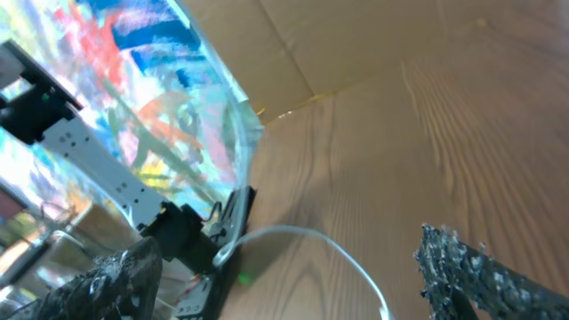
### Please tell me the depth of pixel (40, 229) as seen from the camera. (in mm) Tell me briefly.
Roughly 1403 millimetres from the viewpoint.

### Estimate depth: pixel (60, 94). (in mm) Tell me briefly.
409 millimetres, roughly.

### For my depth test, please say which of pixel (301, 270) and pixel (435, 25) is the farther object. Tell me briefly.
Pixel (435, 25).

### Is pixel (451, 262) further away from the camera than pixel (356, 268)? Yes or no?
No

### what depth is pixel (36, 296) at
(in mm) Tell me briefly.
Looks like 1202 millimetres.

